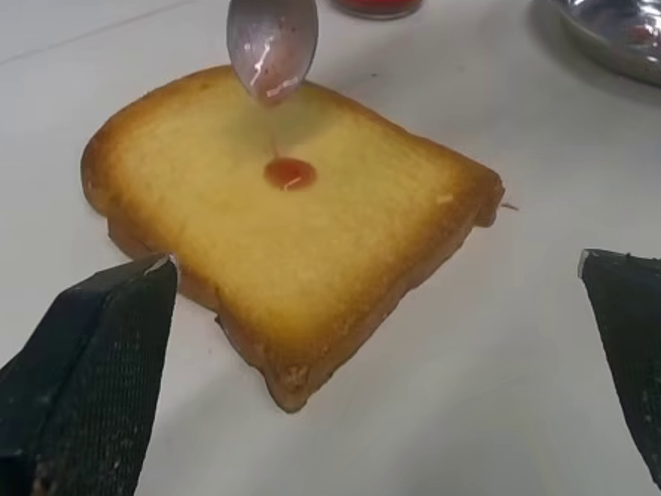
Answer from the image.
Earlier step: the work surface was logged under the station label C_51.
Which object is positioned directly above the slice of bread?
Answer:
A metal spoon
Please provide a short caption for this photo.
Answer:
Robot gripper view of a breakfast preparation scene
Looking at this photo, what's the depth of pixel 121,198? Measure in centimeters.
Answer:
19.8 centimetres
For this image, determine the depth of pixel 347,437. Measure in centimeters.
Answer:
16.3 centimetres
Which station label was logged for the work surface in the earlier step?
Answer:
C_51
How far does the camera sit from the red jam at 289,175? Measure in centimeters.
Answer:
20.6 centimetres
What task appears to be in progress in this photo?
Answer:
Putting red sauce or jam on toast
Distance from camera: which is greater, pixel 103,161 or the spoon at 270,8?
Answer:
pixel 103,161
